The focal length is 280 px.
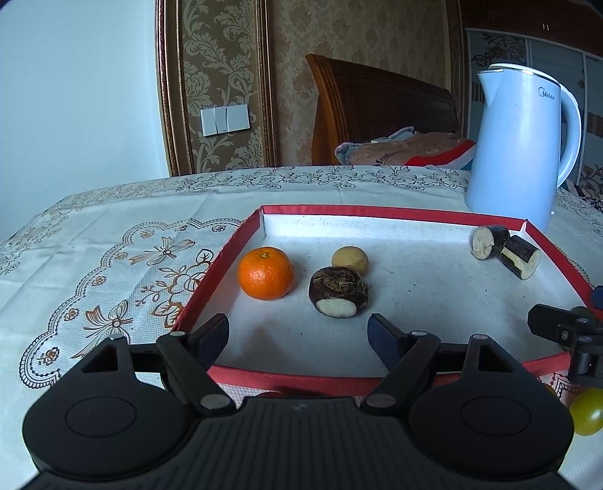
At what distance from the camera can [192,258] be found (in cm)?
27.7

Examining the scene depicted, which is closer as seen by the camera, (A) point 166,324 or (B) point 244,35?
(A) point 166,324

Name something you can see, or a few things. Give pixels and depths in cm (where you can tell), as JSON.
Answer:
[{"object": "yellow-green fruit", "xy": [586, 411]}, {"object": "orange", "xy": [265, 272], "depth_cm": 19.9}]

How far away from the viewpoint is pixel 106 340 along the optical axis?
8.1 cm

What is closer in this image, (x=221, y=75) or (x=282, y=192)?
(x=282, y=192)

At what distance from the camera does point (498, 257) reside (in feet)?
0.803

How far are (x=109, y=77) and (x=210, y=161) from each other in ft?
1.490

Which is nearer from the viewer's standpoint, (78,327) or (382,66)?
(78,327)

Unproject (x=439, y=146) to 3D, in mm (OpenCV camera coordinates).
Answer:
(734, -542, 1273)

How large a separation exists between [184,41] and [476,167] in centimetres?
84.3

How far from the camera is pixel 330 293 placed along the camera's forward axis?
0.187 m

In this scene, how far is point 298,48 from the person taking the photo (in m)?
0.961

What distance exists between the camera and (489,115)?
0.963ft

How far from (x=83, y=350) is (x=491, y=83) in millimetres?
535

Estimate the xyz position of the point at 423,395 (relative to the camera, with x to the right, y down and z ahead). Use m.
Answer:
(0.031, 0.036, 0.058)

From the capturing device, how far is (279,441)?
0.047 meters

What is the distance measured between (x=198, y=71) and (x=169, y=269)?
751 millimetres

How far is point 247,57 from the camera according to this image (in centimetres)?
79.7
